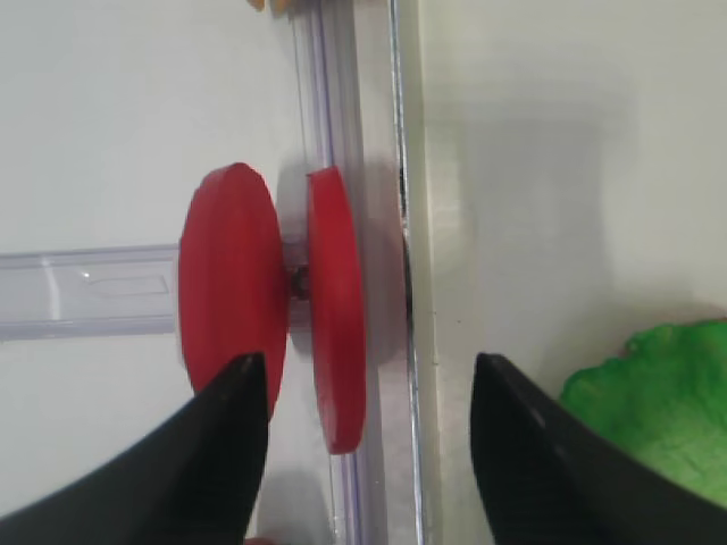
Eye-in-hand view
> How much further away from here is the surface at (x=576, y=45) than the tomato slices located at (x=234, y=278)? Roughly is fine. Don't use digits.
two inches
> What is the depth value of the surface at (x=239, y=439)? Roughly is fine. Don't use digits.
four inches
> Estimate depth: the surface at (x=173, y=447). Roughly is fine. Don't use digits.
three inches
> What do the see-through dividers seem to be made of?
They seem to be made of clear plastic.
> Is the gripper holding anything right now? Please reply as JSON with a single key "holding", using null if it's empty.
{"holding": null}
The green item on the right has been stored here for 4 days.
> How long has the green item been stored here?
4 days
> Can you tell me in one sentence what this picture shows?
Two dark gripper fingers reach over pale compartments with clear dividers, with red slice-like pieces on the left and a crumpled green, leaf-like item on the right.
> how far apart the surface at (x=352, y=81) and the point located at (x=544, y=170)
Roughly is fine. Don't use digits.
three inches
